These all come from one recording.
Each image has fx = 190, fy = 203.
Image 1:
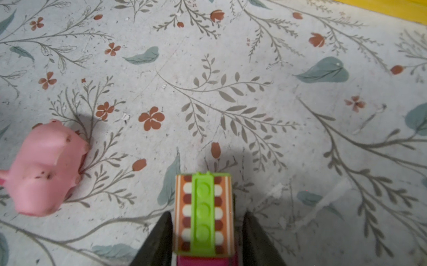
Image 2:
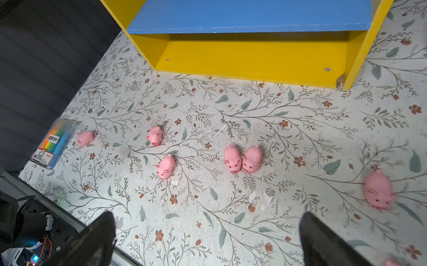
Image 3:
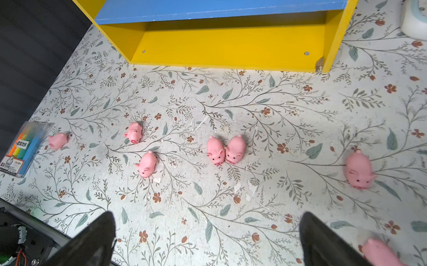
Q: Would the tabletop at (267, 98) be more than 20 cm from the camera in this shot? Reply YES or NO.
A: YES
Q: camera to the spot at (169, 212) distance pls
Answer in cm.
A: 35.0 cm
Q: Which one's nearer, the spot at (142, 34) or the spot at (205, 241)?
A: the spot at (205, 241)
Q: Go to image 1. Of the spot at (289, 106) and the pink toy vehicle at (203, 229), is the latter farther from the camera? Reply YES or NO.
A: NO
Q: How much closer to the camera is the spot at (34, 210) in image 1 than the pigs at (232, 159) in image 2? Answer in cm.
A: 26.3 cm
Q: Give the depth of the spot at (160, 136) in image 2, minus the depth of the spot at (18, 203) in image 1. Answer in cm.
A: 34.7 cm
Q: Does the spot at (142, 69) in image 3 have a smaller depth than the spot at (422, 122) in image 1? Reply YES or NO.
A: NO
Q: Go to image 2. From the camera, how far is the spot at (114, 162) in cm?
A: 46.6 cm
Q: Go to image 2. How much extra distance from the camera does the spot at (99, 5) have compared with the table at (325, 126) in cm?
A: 36.0 cm
